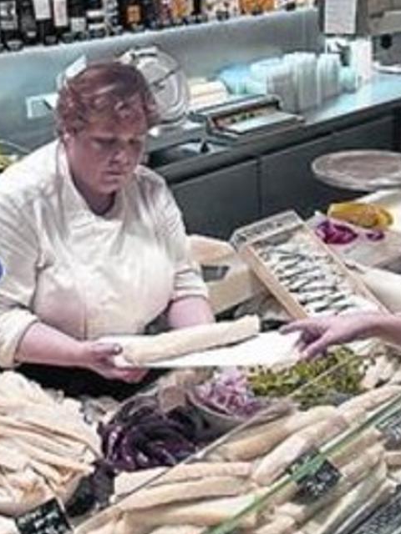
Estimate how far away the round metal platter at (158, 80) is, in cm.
337.1
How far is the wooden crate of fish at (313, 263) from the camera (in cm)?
191.9
